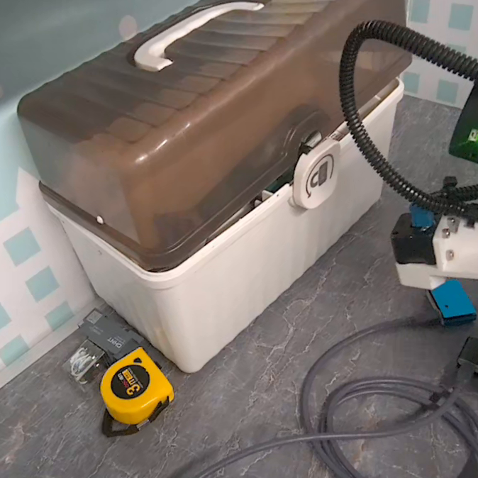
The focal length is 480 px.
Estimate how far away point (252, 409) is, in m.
0.41
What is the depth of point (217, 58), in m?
0.35
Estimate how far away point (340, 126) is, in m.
0.41
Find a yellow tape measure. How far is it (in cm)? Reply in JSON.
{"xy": [136, 388], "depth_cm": 41.3}
